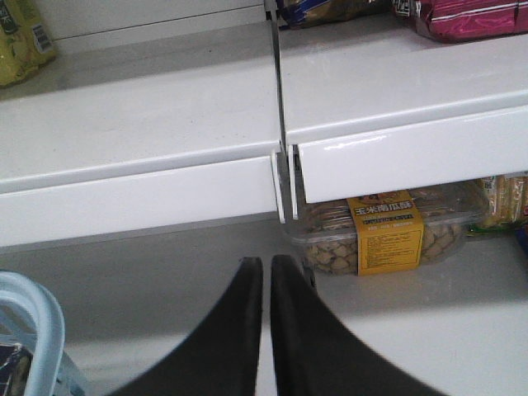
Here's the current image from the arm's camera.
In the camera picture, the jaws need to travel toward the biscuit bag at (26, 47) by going up.
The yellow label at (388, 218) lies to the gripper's right.
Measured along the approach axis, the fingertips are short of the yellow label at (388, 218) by three hundred six millimetres.
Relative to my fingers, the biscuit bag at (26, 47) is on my left.
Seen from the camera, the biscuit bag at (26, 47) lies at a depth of four hundred thirty-three millimetres.
